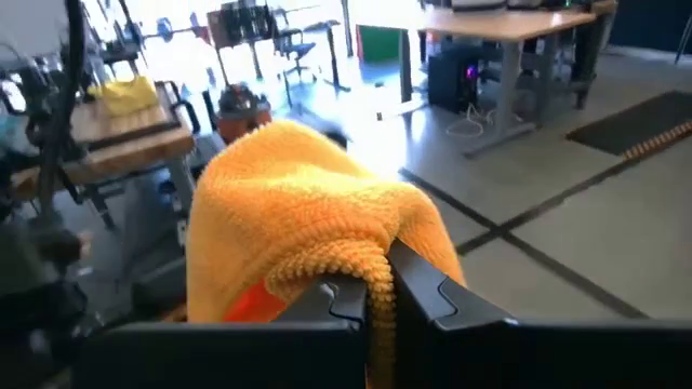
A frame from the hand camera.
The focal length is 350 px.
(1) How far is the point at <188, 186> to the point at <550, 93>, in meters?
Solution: 2.72 meters
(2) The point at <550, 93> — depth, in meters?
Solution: 2.74 meters
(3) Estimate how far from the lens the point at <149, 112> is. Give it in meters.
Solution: 1.48 meters
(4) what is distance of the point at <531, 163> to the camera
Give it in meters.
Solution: 2.37 meters
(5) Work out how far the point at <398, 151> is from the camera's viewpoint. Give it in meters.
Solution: 2.77 meters
